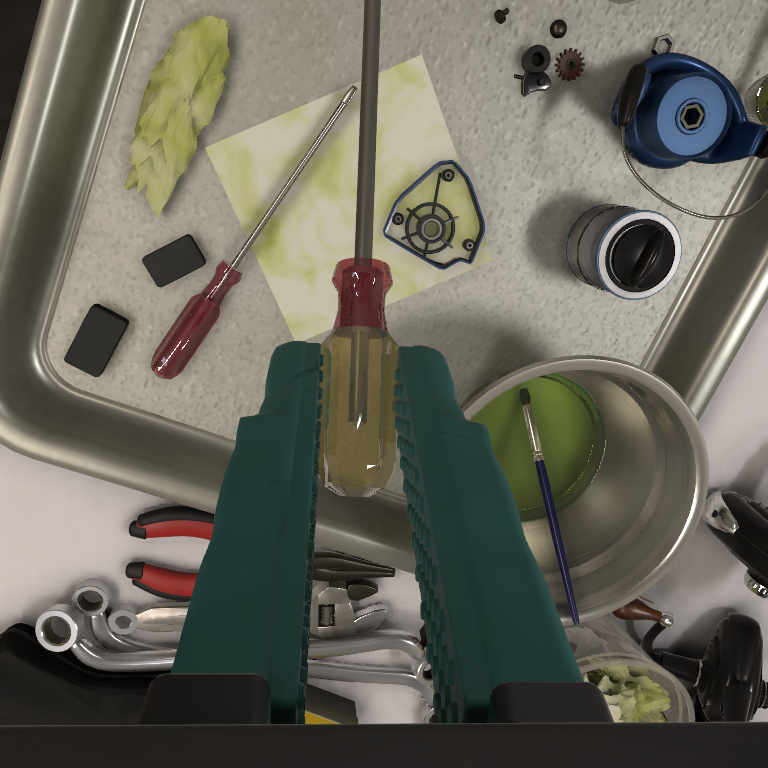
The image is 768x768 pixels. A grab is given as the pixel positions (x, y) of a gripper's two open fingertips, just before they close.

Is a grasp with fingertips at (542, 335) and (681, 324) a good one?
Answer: No

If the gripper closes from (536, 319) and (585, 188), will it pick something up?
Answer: No

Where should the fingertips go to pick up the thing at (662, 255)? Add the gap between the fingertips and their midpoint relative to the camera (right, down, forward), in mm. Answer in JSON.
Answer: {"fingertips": [[594, 312], [645, 182]], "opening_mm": 60, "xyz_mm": [106, -60, 312]}

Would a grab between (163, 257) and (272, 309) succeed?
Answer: Yes

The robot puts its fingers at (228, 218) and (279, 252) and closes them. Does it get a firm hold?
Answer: Yes

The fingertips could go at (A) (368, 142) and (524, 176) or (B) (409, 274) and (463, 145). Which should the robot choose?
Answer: B

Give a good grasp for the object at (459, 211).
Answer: [[410, 282], [473, 140]]

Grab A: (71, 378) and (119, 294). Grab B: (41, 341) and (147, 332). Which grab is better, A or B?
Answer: A

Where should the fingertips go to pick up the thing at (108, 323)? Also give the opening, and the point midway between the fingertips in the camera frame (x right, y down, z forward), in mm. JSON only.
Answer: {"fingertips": [[70, 377], [122, 296]], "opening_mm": 46, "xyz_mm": [-130, -21, 314]}

